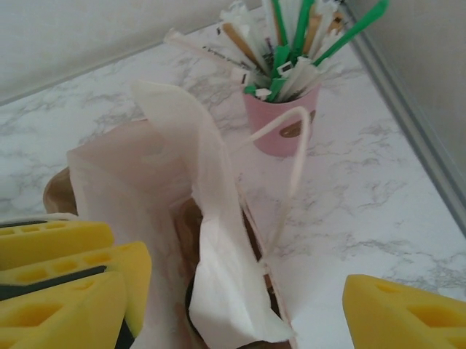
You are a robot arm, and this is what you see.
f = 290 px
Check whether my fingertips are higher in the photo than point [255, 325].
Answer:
Yes.
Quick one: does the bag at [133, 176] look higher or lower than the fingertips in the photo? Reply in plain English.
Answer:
The bag at [133, 176] is higher in the photo.
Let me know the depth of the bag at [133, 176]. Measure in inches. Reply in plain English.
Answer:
Looks like 12.0 inches.
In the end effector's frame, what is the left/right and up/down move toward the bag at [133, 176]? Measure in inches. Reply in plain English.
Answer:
You'd move 4.3 inches to the left and 2.2 inches down.
